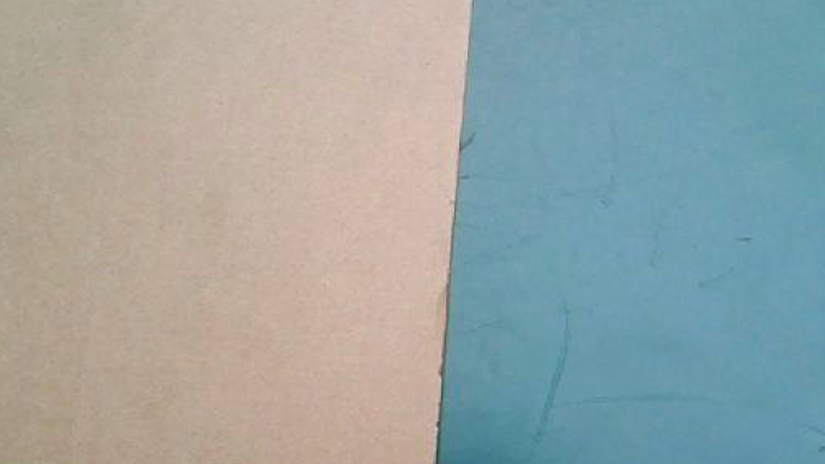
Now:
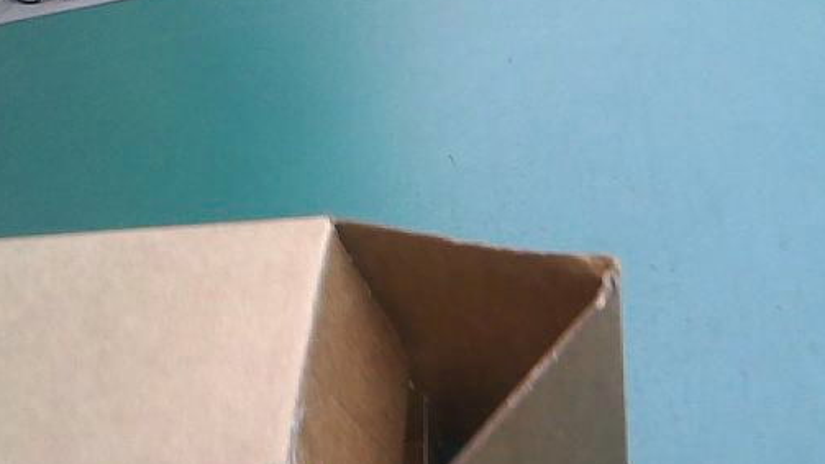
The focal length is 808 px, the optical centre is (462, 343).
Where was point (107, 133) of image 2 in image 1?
out of view
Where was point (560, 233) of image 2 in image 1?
out of view
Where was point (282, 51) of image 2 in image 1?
out of view
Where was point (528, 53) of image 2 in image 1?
out of view
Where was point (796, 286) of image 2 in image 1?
out of view
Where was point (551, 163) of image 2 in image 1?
out of view
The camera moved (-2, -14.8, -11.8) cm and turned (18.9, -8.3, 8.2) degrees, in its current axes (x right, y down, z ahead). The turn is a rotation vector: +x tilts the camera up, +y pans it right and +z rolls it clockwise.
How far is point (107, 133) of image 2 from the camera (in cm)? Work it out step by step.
Match in image 1: out of view, so can't triangulate
Depth ≈ 59.1 cm
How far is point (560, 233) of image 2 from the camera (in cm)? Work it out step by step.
Match in image 1: out of view, so can't triangulate
Depth ≈ 48.3 cm
